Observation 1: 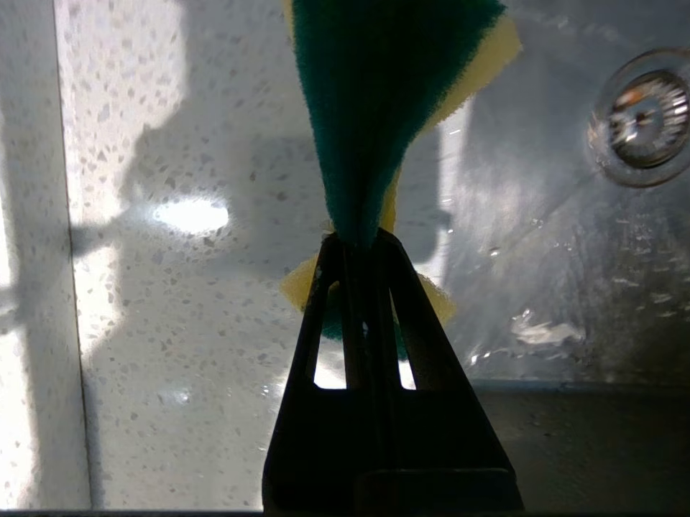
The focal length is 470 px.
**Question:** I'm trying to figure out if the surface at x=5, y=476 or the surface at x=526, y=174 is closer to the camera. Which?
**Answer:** the surface at x=5, y=476

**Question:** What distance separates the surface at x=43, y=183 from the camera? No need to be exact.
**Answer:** 0.16 meters

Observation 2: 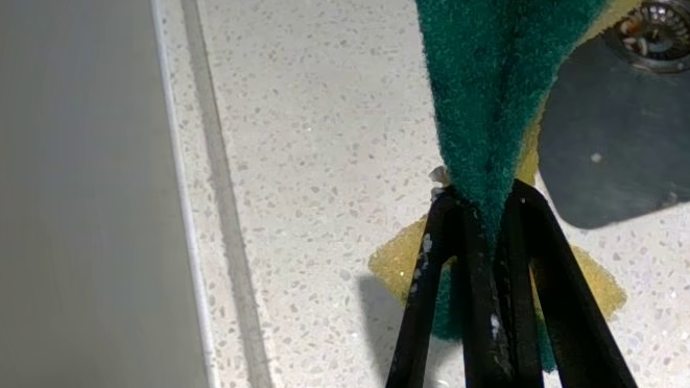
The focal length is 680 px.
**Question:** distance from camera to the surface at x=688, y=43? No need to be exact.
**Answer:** 0.59 meters

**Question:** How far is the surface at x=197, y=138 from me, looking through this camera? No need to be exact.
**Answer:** 0.35 meters

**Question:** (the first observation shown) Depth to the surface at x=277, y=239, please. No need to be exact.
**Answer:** 0.19 meters

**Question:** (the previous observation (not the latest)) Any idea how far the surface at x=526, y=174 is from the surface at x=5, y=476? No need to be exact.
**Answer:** 0.42 meters

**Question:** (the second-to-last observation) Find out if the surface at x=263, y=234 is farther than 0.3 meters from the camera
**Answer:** no

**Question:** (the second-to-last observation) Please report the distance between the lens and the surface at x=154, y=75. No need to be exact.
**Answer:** 0.17 meters

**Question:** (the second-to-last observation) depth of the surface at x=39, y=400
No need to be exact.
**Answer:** 0.16 meters

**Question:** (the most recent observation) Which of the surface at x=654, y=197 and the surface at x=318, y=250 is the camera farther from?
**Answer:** the surface at x=654, y=197

